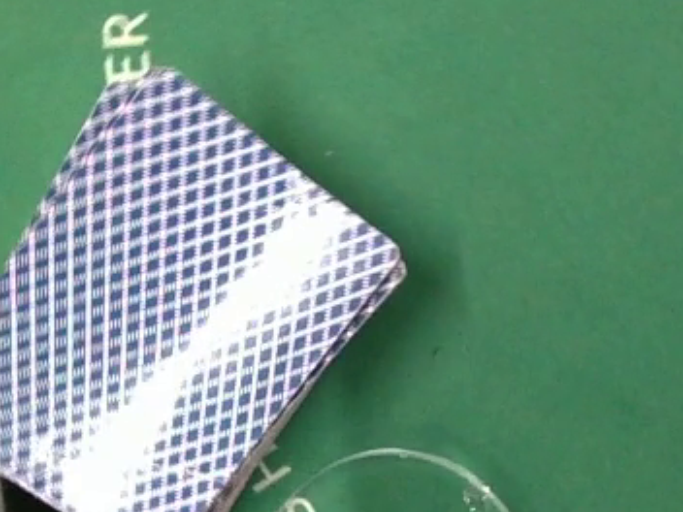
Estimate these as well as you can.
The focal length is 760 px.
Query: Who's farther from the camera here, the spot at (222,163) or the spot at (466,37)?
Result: the spot at (466,37)
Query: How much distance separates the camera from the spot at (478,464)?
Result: 17cm
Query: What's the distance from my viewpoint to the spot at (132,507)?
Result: 15cm
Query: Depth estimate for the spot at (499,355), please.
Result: 17cm
